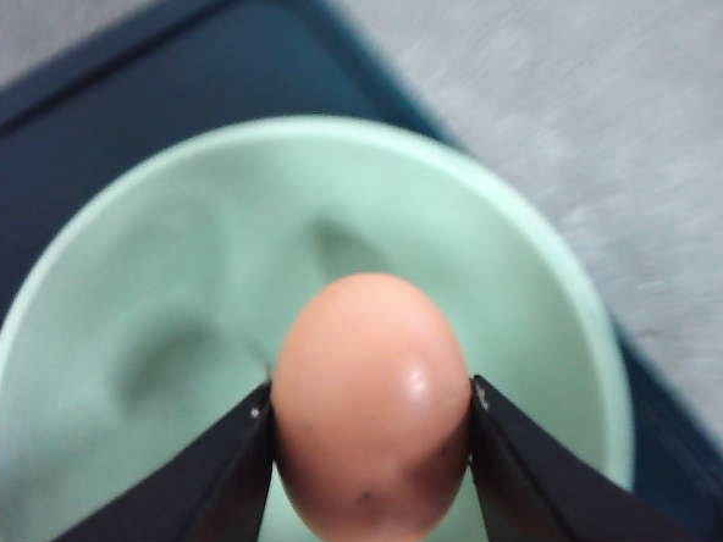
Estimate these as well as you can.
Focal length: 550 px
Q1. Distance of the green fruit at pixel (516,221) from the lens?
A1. I can't find the green fruit in this picture.

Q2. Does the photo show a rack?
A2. No.

